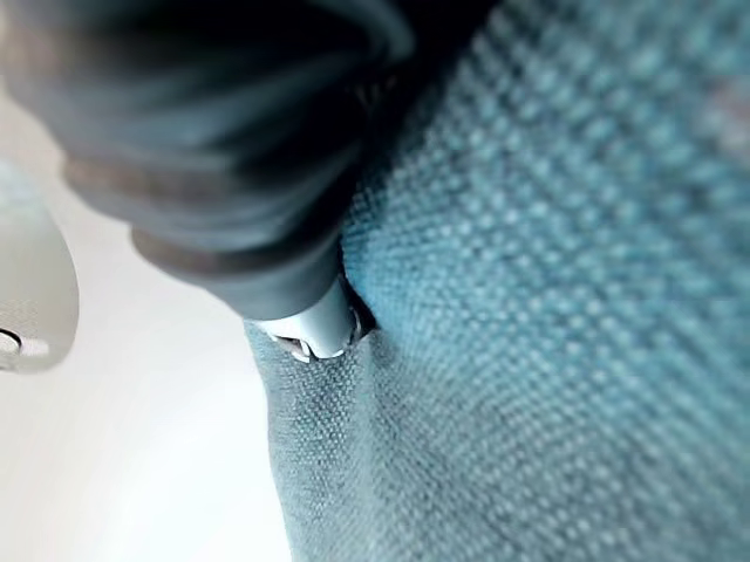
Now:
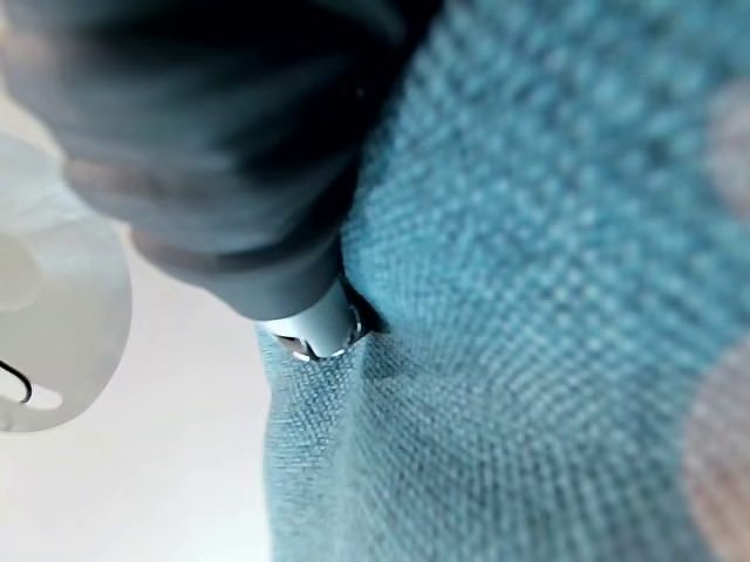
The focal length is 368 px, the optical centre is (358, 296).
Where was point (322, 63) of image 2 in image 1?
on the gripper
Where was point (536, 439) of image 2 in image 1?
moved
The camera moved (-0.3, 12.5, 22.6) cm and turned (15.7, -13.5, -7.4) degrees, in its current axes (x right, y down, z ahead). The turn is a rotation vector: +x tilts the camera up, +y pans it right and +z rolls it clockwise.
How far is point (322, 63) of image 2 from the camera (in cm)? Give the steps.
Match in image 1: it moves with the camera, so can't triangulate
Depth by eye ≈ 6.2 cm
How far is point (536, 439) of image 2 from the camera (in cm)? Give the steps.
Match in image 1: it moved, so can't triangulate
Depth by eye ≈ 6.6 cm
